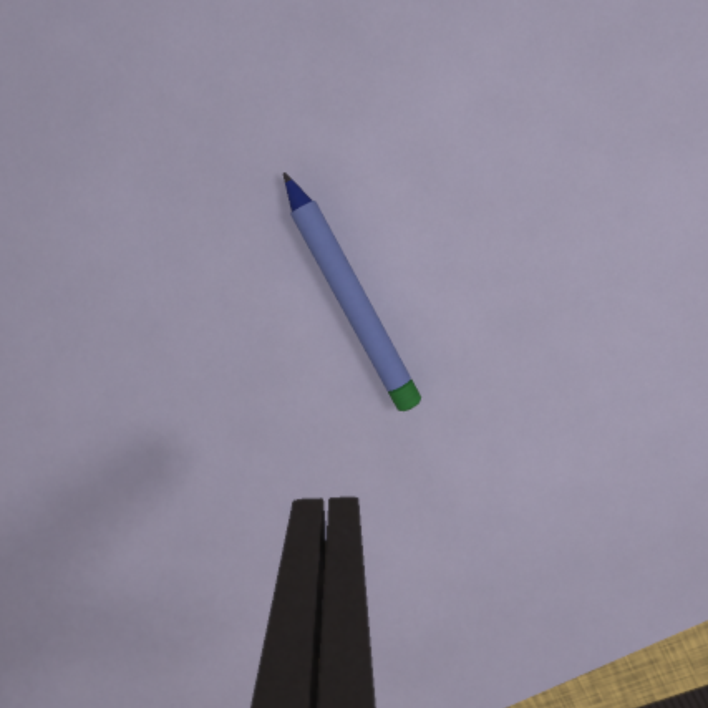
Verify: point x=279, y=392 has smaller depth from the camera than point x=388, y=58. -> no
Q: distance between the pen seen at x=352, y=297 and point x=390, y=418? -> 4.6 centimeters
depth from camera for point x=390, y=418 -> 22.0 centimeters
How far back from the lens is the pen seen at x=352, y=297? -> 20.1 centimeters
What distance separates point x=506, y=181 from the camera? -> 19.3 centimeters
